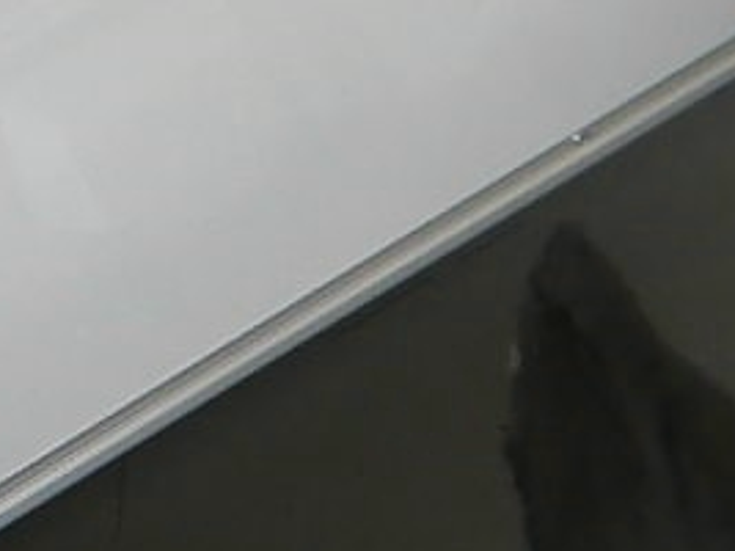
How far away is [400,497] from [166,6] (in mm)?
838

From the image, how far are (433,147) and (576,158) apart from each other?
6.3 centimetres

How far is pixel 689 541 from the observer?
9.1cm

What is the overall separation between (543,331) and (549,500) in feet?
0.043

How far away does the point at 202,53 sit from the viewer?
42.8cm

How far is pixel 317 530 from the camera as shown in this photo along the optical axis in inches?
47.05

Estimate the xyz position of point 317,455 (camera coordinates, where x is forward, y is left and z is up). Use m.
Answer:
(1.214, 0.044, -0.154)

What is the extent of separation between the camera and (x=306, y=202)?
0.481 m

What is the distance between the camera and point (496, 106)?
497mm

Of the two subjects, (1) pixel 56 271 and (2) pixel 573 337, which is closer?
(2) pixel 573 337

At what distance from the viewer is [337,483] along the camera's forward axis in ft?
3.958

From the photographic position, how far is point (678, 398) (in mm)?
97

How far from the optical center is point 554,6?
1.586 ft

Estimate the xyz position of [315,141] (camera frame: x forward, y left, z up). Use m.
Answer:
(0.469, 0.018, 0.046)

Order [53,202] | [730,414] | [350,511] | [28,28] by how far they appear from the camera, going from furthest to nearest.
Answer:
1. [350,511]
2. [53,202]
3. [28,28]
4. [730,414]

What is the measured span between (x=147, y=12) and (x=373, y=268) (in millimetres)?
145

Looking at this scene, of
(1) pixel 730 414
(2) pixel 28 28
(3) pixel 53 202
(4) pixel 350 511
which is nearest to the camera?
(1) pixel 730 414

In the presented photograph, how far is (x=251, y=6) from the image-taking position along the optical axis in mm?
427

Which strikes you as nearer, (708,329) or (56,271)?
(56,271)

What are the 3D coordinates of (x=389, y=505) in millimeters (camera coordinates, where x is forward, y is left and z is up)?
(1200, -16, -191)

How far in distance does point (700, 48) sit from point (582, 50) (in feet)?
0.181

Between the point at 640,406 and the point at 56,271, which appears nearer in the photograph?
the point at 640,406

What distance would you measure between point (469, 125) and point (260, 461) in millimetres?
760
